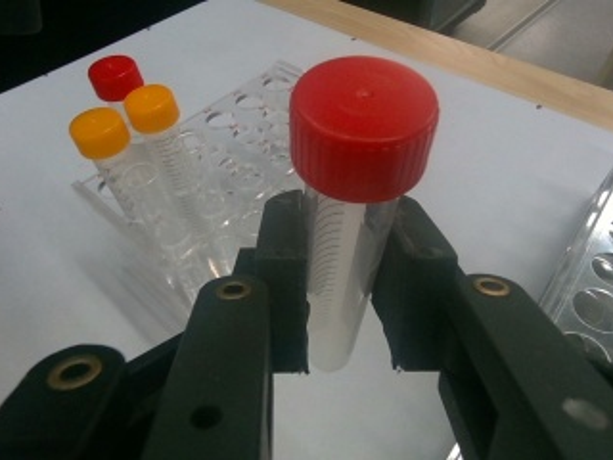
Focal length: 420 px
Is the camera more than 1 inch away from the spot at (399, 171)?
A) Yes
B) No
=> A
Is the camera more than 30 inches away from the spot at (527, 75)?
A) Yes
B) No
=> B
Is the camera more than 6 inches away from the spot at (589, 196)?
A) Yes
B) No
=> A
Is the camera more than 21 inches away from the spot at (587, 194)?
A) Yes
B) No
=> B
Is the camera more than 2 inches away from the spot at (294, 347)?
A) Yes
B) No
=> A
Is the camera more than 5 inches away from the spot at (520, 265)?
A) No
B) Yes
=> B
